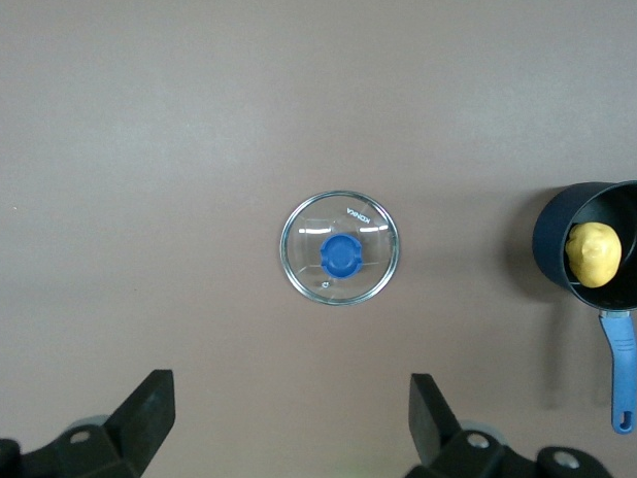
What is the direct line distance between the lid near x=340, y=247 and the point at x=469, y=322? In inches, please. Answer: 9.8 inches
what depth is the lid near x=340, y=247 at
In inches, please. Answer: 20.6 inches
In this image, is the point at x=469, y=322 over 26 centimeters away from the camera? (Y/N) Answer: Y
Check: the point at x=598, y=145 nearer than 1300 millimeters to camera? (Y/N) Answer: Y
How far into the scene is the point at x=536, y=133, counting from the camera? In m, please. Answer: 0.560 meters
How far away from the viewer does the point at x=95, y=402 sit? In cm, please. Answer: 63.7 centimeters
